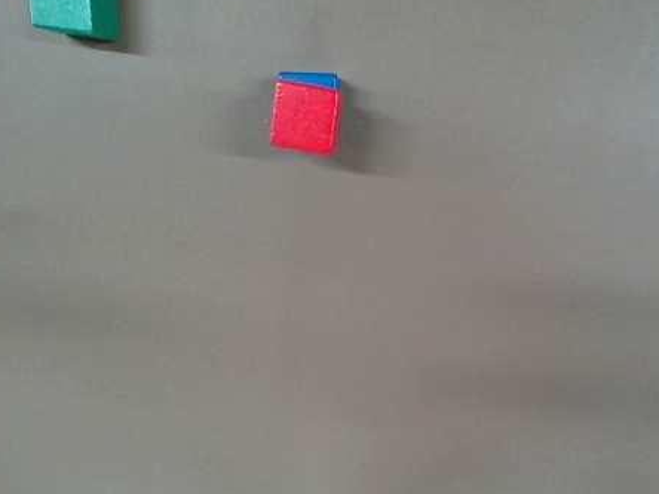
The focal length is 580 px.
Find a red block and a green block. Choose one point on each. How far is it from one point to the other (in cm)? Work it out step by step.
Red block: pixel (307, 117), depth ≈ 46.7 cm
Green block: pixel (74, 3), depth ≈ 45.8 cm
Difference across the image ≈ 20.7 cm
Depth difference = 46.7 - 45.8 = 0.9 cm
Distance = √(difference across the image² + depth difference²) = √(20.7² + 0.9²) = 20.7 cm
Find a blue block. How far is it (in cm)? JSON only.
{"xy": [310, 77], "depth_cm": 48.3}
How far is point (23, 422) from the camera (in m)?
0.647
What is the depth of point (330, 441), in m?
0.662
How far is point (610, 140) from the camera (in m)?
0.549
